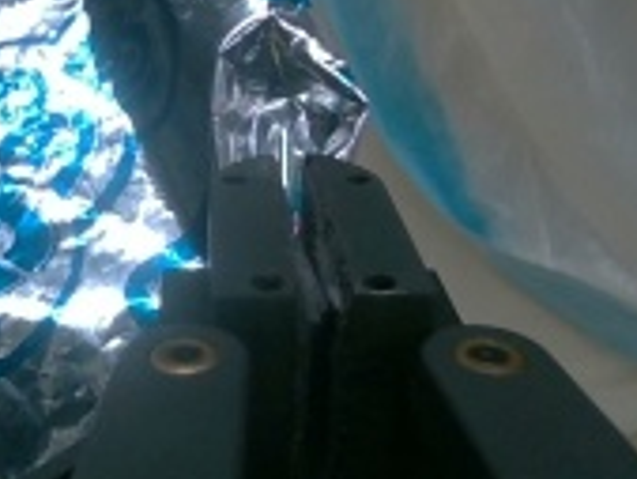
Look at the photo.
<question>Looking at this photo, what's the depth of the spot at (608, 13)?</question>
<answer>16.8 cm</answer>
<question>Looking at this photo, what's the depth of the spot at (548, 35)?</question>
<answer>17.8 cm</answer>
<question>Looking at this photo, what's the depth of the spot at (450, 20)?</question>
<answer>19.4 cm</answer>
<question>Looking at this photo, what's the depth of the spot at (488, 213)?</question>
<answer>21.2 cm</answer>
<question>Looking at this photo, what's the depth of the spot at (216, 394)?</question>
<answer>6.7 cm</answer>
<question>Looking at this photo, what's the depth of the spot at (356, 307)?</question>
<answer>8.1 cm</answer>
